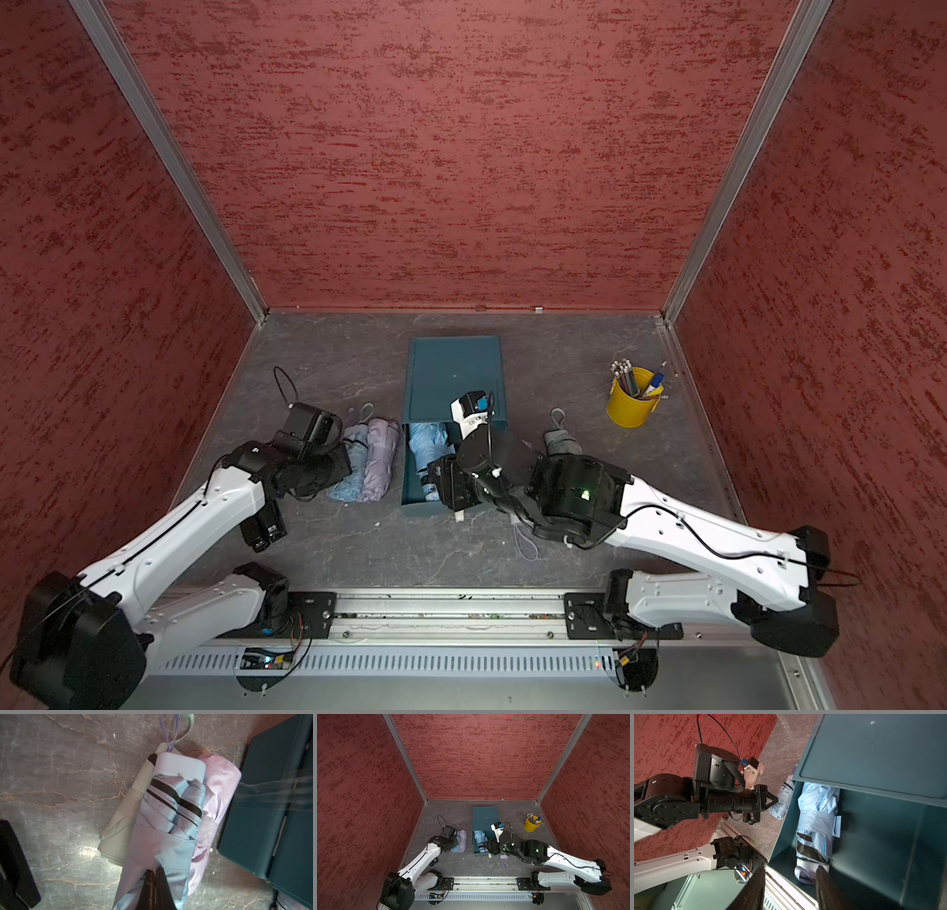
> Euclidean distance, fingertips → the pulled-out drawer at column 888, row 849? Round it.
Around 16cm to the pulled-out drawer at column 888, row 849.
